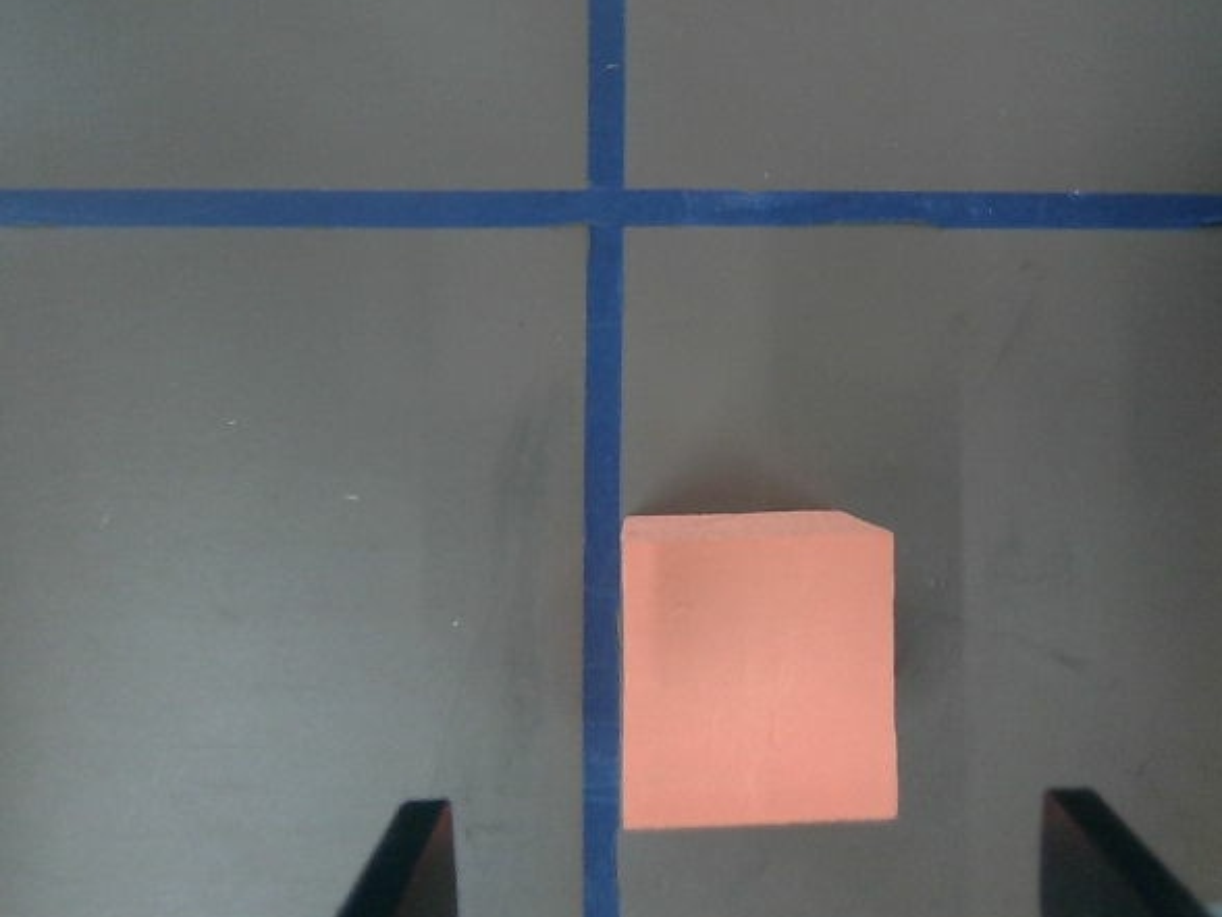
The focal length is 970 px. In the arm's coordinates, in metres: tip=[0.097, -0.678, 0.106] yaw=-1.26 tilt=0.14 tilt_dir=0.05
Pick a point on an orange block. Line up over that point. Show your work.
Orange block: pixel (759, 678)
Going straight down, the gripper lands at: (719, 744)
Error right in the picture ≈ 0.009 m
Error up in the picture ≈ 0.014 m
Picture right, in the arm's axes = (cos(yaw), sin(yaw)) = (cos(-1.26), sin(-1.26)) = (0.306, -0.952)
Picture up, in the arm's axes = (-sin(yaw), cos(yaw)) = (0.952, 0.306)
Move = error right × picture right + error up × picture up = 0.009 × (0.306, -0.952) + 0.014 × (0.952, 0.306) = (0.016, -0.004) m
New position = tip + move = (0.097, -0.678) + (0.016, -0.004) = (0.113, -0.682) m
Distance to move = √(0.016² + (-0.004)²) = 0.016 m
Lined up to begin with (within 0.02 m)? 0.016 < 0.02, so yes
